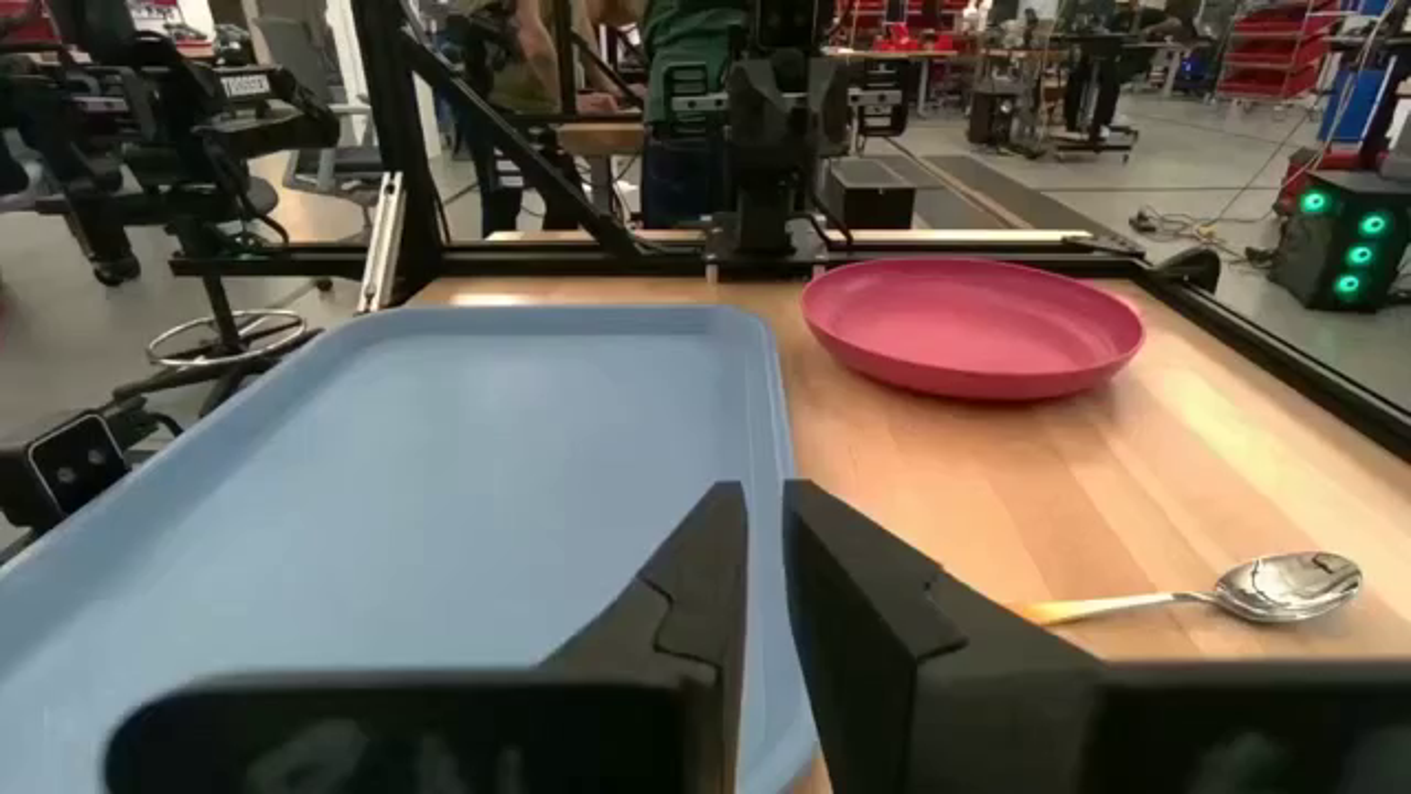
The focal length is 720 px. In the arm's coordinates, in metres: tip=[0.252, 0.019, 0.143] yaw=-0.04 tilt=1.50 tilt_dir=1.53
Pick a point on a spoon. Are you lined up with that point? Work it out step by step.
Spoon: at (1286, 587)
Spot straight below the gripper: below the image
Offset right in the image ≈ 0.247 m
Offset up in the image ≈ 0.163 m
Image right, in the arm's axes = (cos(yaw), sin(yaw)) = (cos(-0.04), sin(-0.04)) = (0.999, -0.040)
Image up, in the arm's axes = (-sin(yaw), cos(yaw)) = (0.040, 0.999)
Move = offset right × image right + offset up × image up = 0.247 × (0.999, -0.040) + 0.163 × (0.040, 0.999) = (0.253, 0.153) m
Goal = tip + move = (0.252, 0.019) + (0.253, 0.153) = (0.505, 0.172) m
Length of the move = √(0.253² + 0.153²) = 0.296 m
Lined up (within 0.02 m)? 0.296 ≥ 0.02, so no
